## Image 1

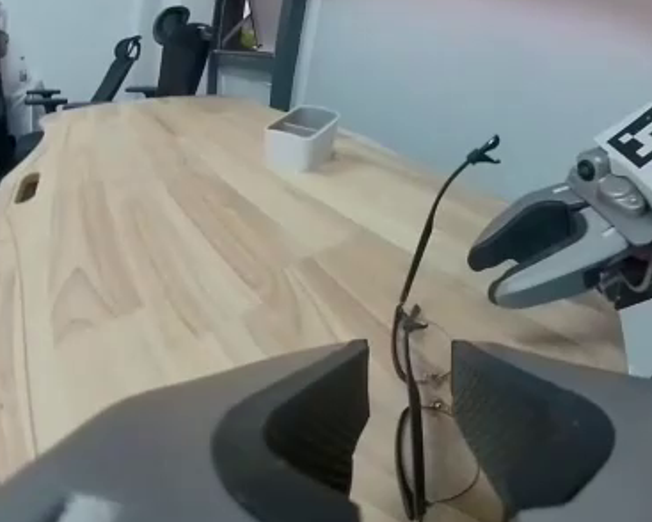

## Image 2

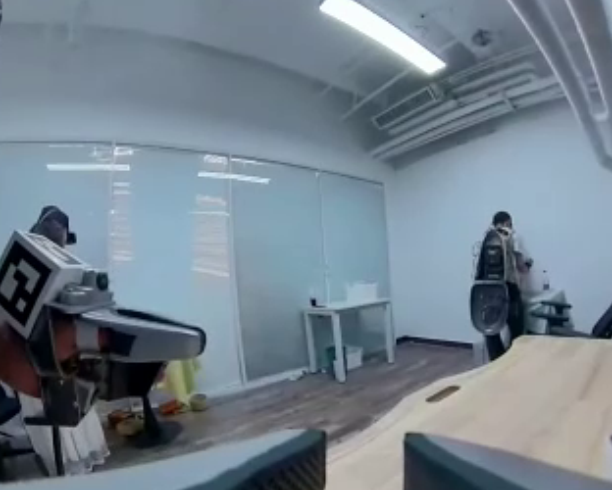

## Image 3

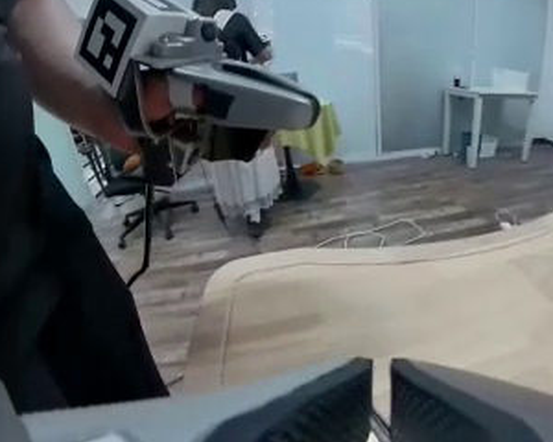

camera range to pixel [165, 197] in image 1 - 35 cm.
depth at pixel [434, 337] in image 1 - 21 cm.
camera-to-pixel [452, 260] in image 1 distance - 30 cm.
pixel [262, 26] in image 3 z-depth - 227 cm.
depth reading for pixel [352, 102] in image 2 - 380 cm.
